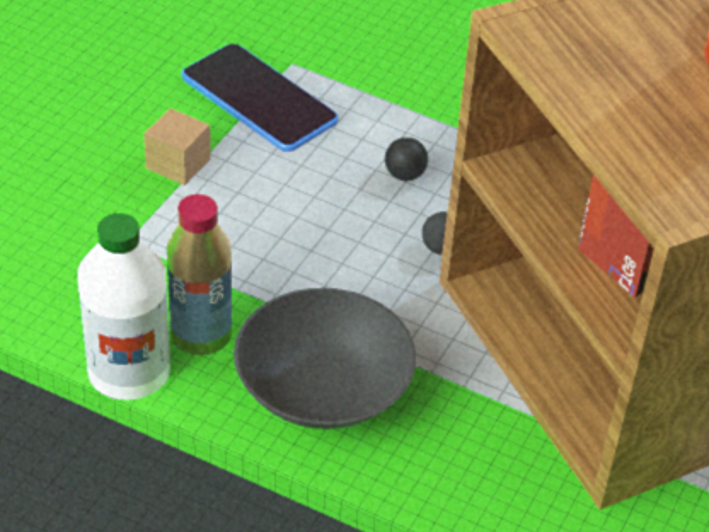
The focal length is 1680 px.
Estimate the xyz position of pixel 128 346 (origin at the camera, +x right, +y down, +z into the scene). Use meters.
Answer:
(-0.171, 0.062, 1.293)

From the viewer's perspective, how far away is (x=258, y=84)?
5.242 feet

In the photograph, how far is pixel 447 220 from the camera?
1387 mm

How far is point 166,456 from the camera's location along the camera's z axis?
2.280 metres

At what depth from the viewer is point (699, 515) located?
4.201 ft

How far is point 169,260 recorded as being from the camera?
1.312m

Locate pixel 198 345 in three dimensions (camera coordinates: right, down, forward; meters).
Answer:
(-0.125, 0.064, 1.364)

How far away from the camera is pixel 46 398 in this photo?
2.342 metres

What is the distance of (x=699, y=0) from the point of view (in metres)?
1.262

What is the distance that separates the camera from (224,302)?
1.342 meters

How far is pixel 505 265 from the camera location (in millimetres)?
1441
